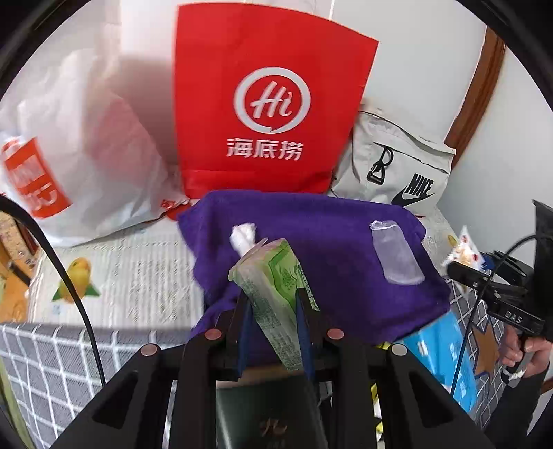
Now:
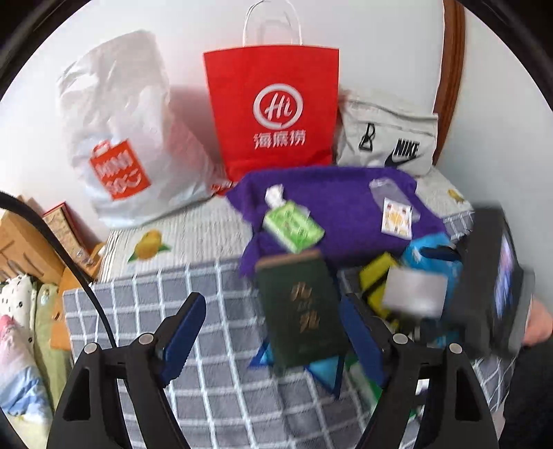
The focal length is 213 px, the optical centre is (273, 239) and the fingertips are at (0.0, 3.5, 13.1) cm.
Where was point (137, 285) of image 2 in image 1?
[58, 346]
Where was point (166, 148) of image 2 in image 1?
[86, 152]
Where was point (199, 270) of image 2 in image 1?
[130, 345]
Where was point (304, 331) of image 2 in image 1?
out of view
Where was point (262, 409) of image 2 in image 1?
out of view
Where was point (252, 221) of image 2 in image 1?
[207, 278]
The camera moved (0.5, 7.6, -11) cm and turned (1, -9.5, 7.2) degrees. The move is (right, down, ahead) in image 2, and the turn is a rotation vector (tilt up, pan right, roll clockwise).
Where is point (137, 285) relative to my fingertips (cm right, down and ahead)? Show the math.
Same point in image 1: (58, 346)
Lens distortion: too large to triangulate
Depth by eye: about 25.5 cm
Right of the camera: about -19.5 cm
Down from the camera: about 6.5 cm
From the fingertips = (right, down, depth) - fingertips = (-19.5, 6.5, 25.5) - (0.0, 3.5, 13.1) = (-19.5, 3.0, 12.4) cm
If I closed now, would that point be between the fingertips? no
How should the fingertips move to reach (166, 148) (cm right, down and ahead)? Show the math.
Same point in image 1: (86, 152)
Lens distortion: too large to triangulate
Depth by eye: about 25.6 cm
Right of the camera: about -15.3 cm
Down from the camera: about -13.1 cm
From the fingertips = (right, down, depth) - fingertips = (-15.3, -13.1, 25.6) - (0.0, 3.5, 13.1) = (-15.3, -16.6, 12.5) cm
If I closed now, would that point be between the fingertips? no
